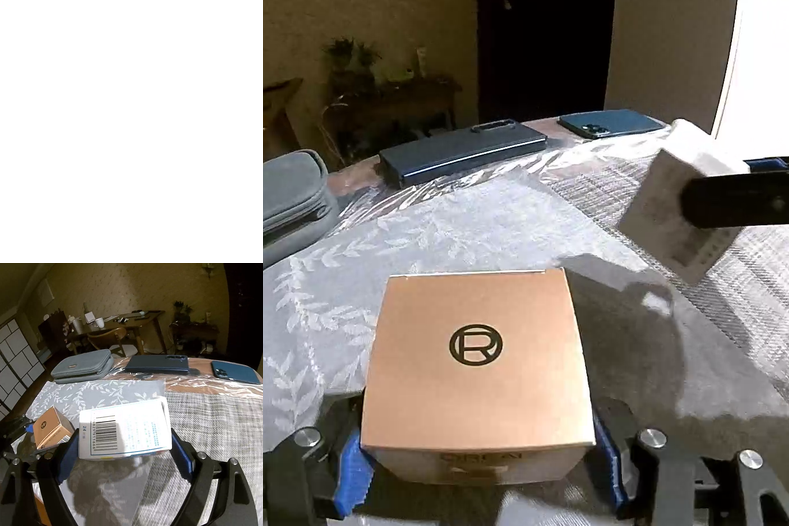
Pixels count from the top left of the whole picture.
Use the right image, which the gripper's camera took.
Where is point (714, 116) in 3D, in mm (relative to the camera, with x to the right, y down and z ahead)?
(376, -288, 584)

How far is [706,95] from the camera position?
0.58m

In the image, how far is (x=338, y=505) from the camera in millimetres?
55

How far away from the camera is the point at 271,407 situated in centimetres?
13.8

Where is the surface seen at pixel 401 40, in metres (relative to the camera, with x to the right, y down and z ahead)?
(-0.538, -1.061, 1.354)

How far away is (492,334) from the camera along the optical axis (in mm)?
94

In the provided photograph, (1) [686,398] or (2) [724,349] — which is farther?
(2) [724,349]

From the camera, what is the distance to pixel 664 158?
0.413 feet

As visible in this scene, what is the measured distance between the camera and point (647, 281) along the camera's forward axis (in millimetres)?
226

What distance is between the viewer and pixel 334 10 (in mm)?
1116

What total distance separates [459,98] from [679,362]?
1.79 metres

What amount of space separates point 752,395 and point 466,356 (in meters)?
0.18

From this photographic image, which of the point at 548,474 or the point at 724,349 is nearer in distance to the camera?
the point at 548,474

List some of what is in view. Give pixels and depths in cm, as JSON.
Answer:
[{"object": "white carton", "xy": [672, 209], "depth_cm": 13.4}, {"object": "tan cardboard box", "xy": [479, 365], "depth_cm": 8.7}]

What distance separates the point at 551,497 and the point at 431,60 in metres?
1.79

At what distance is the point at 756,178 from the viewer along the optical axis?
0.10 metres

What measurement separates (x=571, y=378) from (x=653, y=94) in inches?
32.09

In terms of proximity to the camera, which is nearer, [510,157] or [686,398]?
[686,398]
